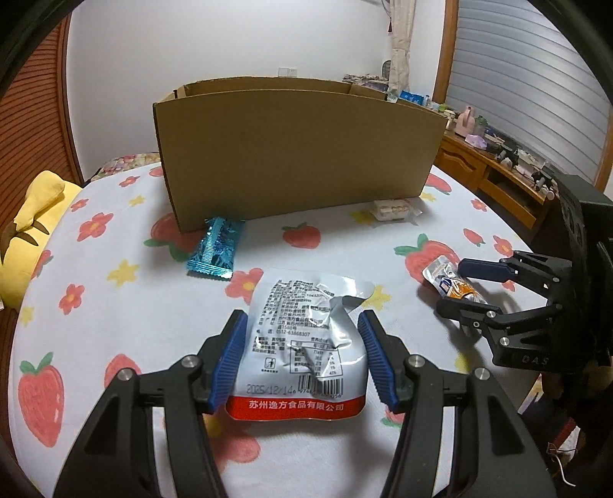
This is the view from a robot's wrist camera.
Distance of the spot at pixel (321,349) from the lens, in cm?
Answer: approx. 9.8 cm
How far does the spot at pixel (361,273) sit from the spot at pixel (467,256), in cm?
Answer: approx. 14.1 cm
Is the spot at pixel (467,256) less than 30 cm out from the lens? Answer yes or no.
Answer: yes
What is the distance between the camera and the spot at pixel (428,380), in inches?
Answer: approx. 2.4 in
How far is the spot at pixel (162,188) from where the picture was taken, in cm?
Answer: approx. 25.7 cm
